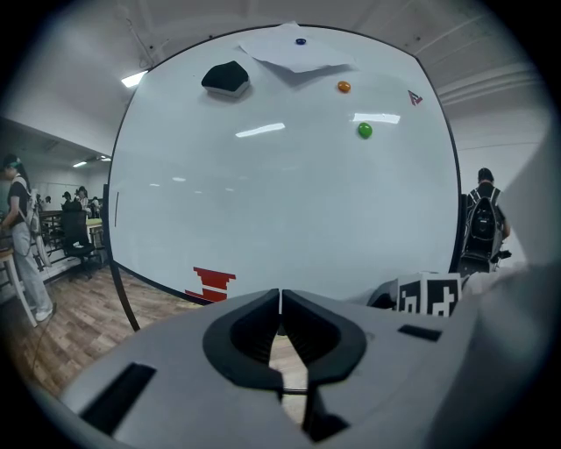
I'd like the distance from the camera to point column 188, row 283. Give it in centimeters. Tell me briefly.
Depth: 27.4 cm.
Tell me the distance from the viewpoint to point column 222, row 308. Give it in centimeters. Answer in a sentence.
The camera is 6.9 cm from point column 222, row 308.
From point column 188, row 283, how far is point column 387, row 128 in centimeters? Tell me briefly.
Close to 58.4 cm.
